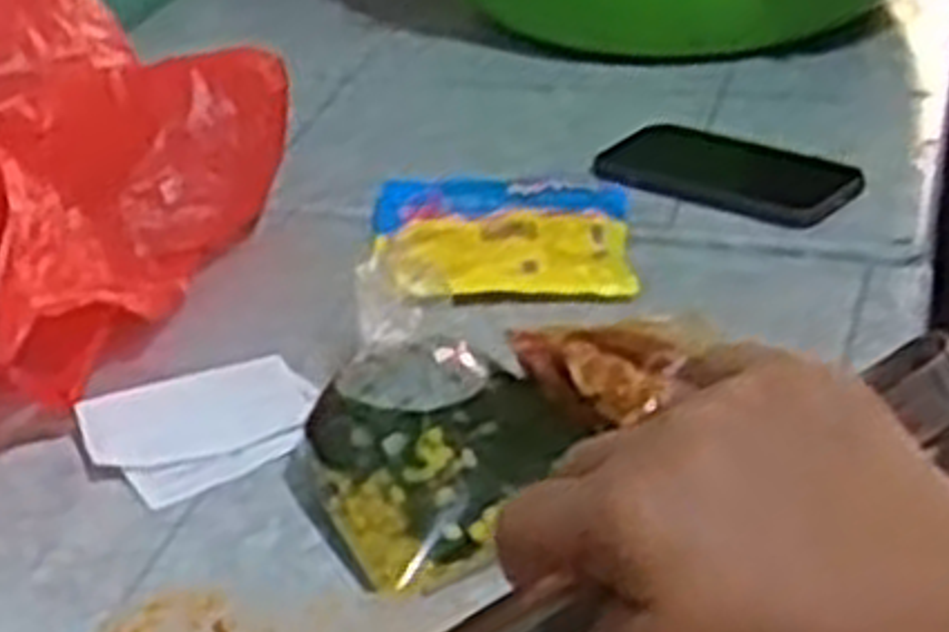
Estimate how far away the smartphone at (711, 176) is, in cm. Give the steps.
Edge pixels: (609, 146), (848, 204)
True size parallel to the image plane ≈ 14.7 cm
Apparent size = √((848 − 609)² + (204 − 146)²) = 246 px
Focal length ≈ 1660 px
Depth = focal length × true size / apparent size = 1660 × 14.7 / 246 = 99.2 cm
